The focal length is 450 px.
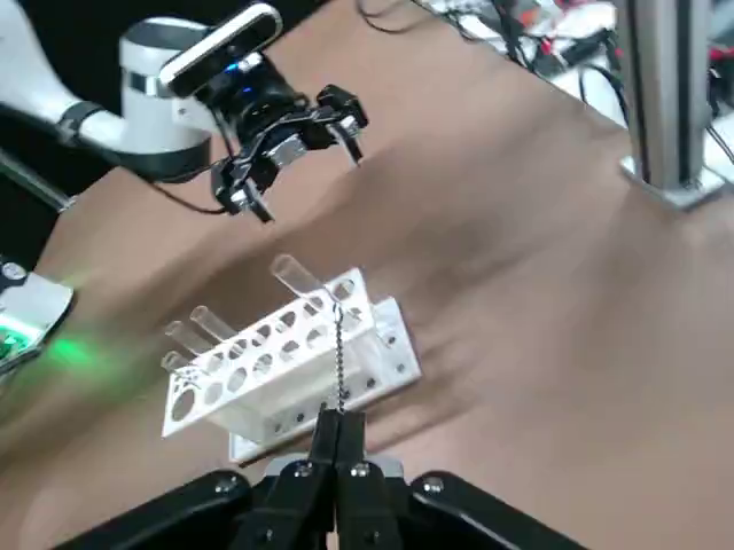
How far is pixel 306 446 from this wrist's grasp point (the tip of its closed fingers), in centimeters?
29.5

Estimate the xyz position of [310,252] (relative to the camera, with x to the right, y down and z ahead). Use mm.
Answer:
(-80, -33, 610)

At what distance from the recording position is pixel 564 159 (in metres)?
0.478

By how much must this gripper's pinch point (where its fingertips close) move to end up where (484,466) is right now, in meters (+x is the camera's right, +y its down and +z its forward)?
(0.096, 0.089, 0.178)

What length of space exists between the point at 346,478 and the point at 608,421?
272mm

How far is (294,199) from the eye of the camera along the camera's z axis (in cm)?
72.0

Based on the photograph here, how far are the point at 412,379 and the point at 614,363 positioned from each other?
0.541 feet

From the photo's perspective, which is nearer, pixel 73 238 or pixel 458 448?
pixel 458 448

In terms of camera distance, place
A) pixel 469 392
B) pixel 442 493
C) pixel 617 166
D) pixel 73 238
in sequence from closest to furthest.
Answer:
pixel 442 493, pixel 469 392, pixel 617 166, pixel 73 238

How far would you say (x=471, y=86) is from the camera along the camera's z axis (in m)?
0.655

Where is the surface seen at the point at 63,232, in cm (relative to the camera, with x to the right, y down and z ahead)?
(-89.4, -13.2, 129.1)

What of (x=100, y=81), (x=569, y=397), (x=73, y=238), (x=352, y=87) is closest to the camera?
(x=569, y=397)

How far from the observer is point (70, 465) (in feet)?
1.956

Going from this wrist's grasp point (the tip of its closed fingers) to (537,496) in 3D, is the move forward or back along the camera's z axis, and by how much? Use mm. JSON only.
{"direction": "forward", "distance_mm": 150}

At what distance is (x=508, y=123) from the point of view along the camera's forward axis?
562 mm

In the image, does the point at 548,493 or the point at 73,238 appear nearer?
the point at 548,493

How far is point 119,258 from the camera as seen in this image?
94.7 centimetres

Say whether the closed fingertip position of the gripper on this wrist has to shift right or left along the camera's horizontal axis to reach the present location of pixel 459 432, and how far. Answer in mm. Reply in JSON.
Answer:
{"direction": "right", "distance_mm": 82}

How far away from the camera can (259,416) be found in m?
0.437

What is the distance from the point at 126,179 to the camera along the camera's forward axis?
1.277 m

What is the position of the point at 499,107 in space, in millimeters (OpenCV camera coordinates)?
(175, -228, 592)

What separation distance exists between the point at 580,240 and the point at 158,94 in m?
0.437

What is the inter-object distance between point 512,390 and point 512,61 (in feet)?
1.658

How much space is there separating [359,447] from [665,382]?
0.280 m

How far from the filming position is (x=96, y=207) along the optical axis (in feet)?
4.128

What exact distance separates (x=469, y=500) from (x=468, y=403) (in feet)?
0.935

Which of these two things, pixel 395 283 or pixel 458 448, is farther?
pixel 395 283
